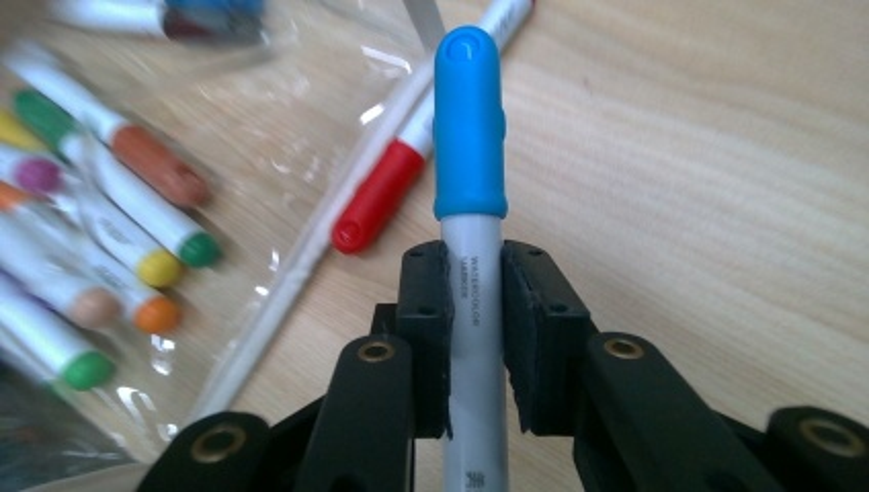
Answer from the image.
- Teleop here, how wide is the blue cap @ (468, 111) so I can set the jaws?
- 0.7 inches
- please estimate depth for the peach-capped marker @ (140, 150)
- 7.3 inches
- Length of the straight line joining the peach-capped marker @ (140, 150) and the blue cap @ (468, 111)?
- 6.0 inches
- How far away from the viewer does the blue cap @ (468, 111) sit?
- 4.3 inches
